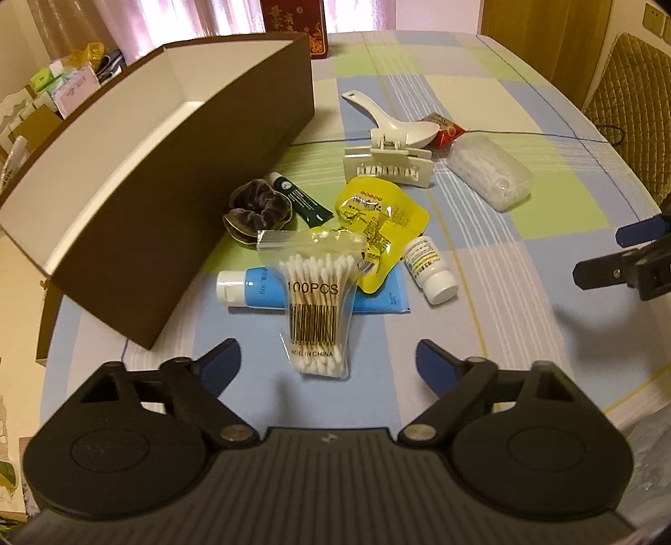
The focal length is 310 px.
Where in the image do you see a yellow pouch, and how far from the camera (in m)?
(378, 227), 0.250 m

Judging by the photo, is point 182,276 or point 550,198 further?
point 550,198

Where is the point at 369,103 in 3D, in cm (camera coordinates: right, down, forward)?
(5.1, -20.8, 35.7)

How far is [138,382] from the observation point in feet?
0.26

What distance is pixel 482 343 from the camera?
204 millimetres

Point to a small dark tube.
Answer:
(300, 197)

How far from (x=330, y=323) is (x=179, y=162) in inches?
6.03

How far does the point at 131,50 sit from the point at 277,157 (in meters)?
1.57

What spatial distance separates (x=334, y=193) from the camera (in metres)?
0.30

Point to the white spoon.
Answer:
(399, 126)

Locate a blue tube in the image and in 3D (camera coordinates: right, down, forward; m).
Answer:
[260, 289], at (-0.048, 0.016, 0.216)

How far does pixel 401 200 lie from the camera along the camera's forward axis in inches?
10.36

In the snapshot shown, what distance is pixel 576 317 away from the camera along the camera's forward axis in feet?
0.66

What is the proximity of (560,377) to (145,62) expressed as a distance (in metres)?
0.53

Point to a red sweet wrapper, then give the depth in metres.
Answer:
(447, 132), 0.309 metres

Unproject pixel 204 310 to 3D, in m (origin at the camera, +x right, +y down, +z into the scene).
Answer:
(-0.101, 0.035, 0.238)

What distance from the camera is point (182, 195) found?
0.21m

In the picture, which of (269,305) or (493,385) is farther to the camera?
(269,305)

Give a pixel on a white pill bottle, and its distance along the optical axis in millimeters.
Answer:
(430, 268), 215 millimeters

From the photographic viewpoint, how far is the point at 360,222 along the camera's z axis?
0.25 metres

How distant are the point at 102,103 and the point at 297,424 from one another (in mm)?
433

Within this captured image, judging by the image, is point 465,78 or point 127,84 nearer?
point 127,84

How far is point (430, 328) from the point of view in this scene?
8.48 inches
